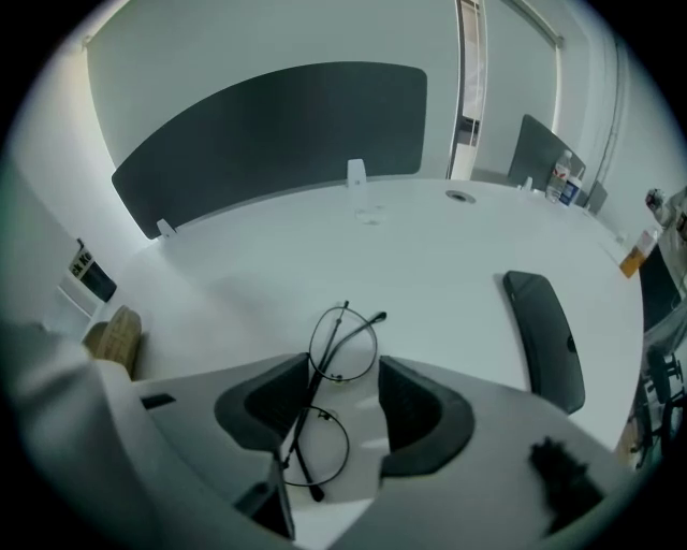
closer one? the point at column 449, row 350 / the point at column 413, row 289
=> The point at column 449, row 350.
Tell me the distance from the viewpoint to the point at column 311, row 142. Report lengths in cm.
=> About 26.5cm.
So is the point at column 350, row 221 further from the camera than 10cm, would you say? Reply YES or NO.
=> YES.
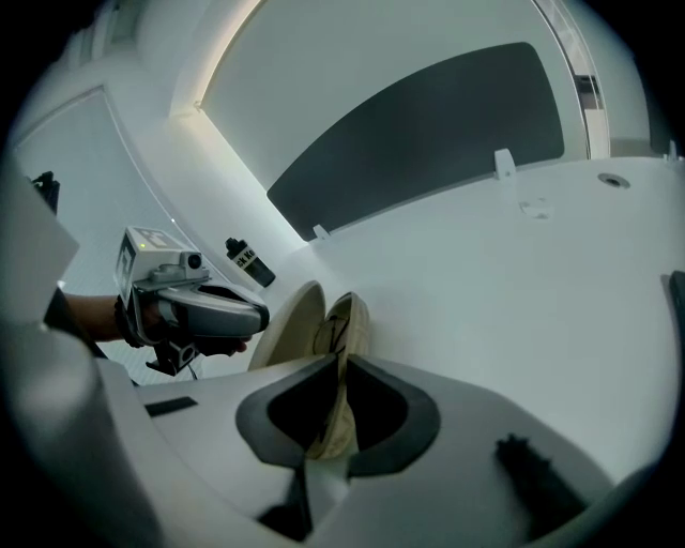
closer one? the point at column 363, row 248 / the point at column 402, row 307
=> The point at column 402, row 307.
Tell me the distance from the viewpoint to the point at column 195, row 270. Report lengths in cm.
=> About 14.8cm.
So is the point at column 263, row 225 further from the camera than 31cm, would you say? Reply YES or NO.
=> YES.
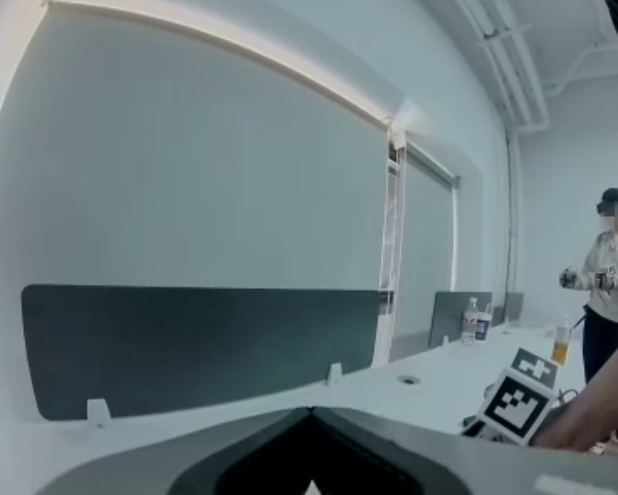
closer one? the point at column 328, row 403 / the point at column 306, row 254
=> The point at column 328, row 403.
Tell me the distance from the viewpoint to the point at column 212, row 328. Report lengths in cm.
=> About 44.5cm.
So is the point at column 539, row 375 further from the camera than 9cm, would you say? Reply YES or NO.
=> YES.
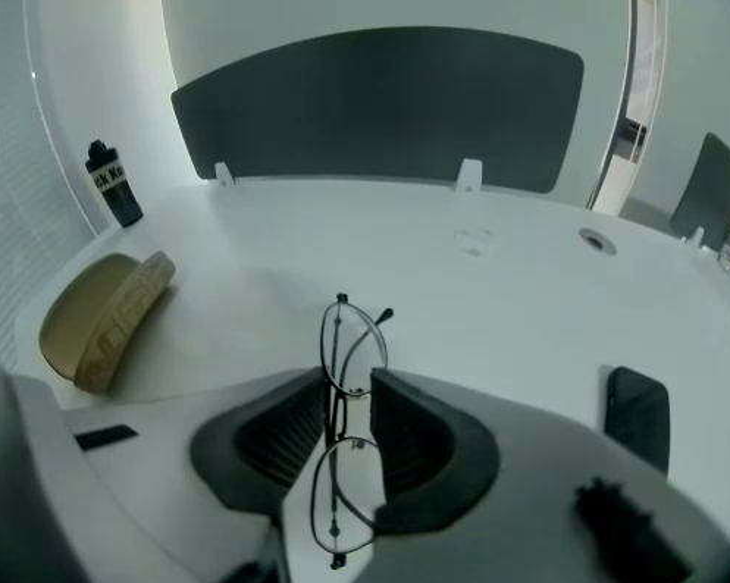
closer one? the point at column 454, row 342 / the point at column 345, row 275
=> The point at column 454, row 342.
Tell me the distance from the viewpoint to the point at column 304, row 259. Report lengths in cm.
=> About 24.6cm.
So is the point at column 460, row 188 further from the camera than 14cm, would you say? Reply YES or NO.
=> YES.
